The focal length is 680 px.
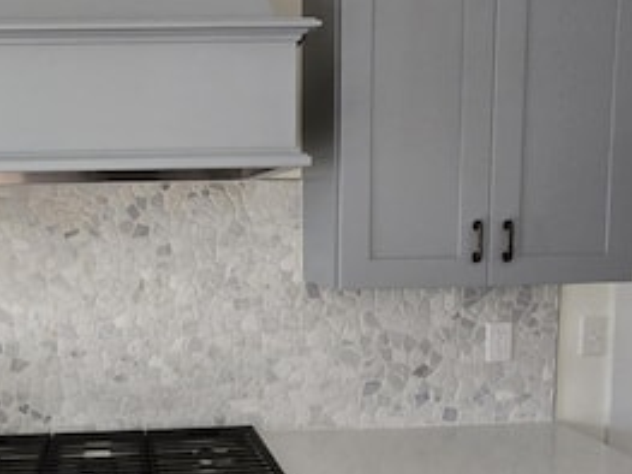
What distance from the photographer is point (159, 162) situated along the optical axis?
4.86 feet

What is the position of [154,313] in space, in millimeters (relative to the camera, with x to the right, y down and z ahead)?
(-489, 232, 2008)

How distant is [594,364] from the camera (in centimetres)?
243

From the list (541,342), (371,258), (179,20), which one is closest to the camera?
(179,20)

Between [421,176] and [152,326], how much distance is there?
852mm

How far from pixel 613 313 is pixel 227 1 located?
5.17ft

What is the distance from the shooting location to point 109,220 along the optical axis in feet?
6.43

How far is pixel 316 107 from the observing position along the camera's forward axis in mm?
1901

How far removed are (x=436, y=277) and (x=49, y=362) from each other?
1.11 m

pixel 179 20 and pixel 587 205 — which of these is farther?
pixel 587 205

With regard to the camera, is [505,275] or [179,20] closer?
[179,20]

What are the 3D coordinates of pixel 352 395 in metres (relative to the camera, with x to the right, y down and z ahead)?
(0.09, 0.50, 2.20)

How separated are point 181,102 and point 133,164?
0.17 metres

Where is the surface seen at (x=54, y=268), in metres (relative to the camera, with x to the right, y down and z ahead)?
(-0.78, 0.09, 1.92)

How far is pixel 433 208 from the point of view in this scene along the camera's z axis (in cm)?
190

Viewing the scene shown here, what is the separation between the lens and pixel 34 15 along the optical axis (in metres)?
1.46

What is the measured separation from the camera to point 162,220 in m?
2.01

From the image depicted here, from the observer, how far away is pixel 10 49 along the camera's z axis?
1394 millimetres

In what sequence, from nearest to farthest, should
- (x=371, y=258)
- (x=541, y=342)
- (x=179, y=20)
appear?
(x=179, y=20)
(x=371, y=258)
(x=541, y=342)

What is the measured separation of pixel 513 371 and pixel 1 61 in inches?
69.9

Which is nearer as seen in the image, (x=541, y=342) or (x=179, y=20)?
(x=179, y=20)

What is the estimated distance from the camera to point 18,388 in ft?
6.20

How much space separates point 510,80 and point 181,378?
1186mm
